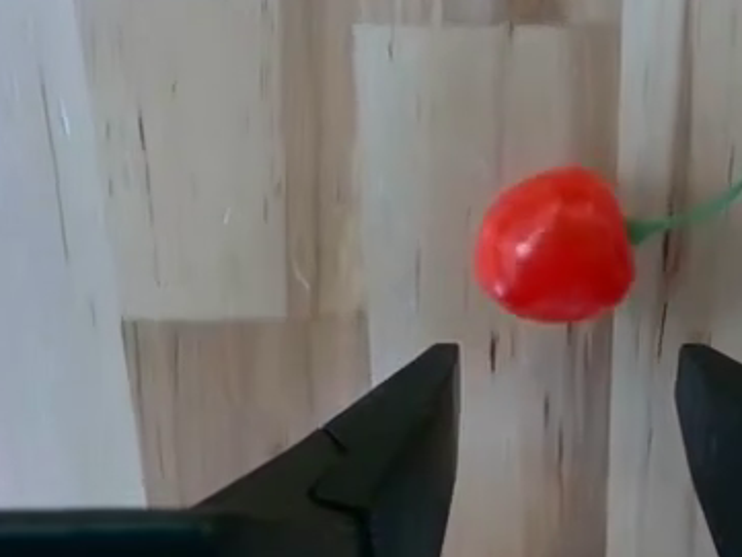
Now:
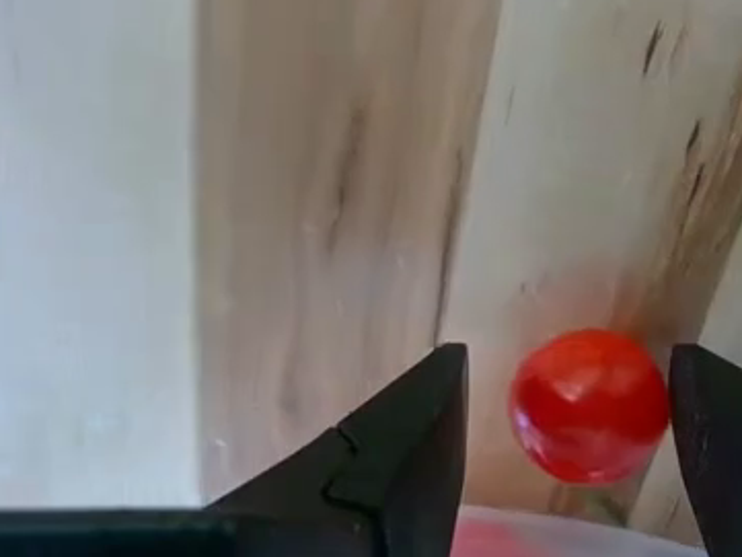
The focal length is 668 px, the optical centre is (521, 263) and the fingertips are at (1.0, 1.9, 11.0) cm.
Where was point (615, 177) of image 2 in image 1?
[494, 453]
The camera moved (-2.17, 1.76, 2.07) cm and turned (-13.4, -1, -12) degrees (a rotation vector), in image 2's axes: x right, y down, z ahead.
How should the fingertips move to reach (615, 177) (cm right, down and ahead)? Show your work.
Same point in image 1: (494, 453)
Lens distortion: small
With the camera's turn undone = (494, 453) rotated by (13.4, 1, 12) degrees = (485, 285)
Parallax in x = 485 − 615 = -130 px
Pixels from centre = 485 − 521 = -36 px
Depth = (focal length × move right − pixels from centre × move ahead) / parallax = (668 × (-2.17) − (-36) × 2.07) / (-130) = (-1449.56 − (-74.52)) / (-130) = -1375.04 / (-130) = 10.6 cm
Right of the camera = (x − centre x) × depth / focal length = (615 − 521) × 10.6 / 668 = 1.5 cm
Down from the camera = (y − centre y) × depth / focal length = (177 − 263) × 10.6 / 668 = -1.4 cm
Offset = (right, down, depth) − fingertips = (1.5, -1.4, 10.6) − (1.0, 1.9, 11.0) = (0.5, -3.3, -0.4) cm
Would the fingertips close on that exact spot? no
